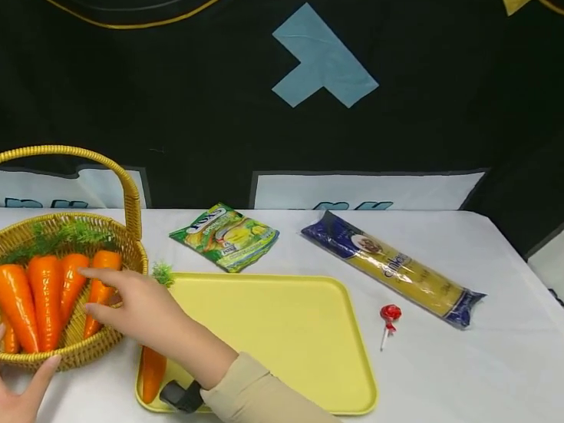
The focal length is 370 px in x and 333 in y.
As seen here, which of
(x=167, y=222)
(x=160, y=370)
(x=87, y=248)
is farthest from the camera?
(x=167, y=222)

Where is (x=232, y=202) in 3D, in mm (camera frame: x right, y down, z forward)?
(-96, -20, 716)

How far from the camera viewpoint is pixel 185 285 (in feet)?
1.777

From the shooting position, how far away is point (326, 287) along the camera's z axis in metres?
0.603

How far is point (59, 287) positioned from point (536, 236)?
765 millimetres

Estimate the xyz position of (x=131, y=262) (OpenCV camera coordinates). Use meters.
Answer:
(-0.228, 0.086, 0.542)

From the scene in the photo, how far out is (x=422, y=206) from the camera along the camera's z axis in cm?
79.1

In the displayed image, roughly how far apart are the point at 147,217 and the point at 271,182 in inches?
9.54

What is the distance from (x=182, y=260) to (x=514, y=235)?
1.935ft

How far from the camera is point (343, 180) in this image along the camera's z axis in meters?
0.735

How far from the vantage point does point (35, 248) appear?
20.35 inches

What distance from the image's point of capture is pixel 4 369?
0.426m

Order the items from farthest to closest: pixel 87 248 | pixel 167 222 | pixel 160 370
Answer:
1. pixel 167 222
2. pixel 87 248
3. pixel 160 370

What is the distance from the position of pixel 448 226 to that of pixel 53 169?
2.370ft

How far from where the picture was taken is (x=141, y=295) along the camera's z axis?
1.185 feet

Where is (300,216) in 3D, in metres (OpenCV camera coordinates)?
(0.033, 0.010, 0.723)

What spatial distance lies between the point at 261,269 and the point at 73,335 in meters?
0.299

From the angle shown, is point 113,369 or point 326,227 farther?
point 326,227

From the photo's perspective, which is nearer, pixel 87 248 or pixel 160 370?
pixel 160 370

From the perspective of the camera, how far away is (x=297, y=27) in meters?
0.465

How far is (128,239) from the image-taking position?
52.9cm

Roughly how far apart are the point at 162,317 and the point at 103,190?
383 millimetres

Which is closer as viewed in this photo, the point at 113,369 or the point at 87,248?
the point at 113,369
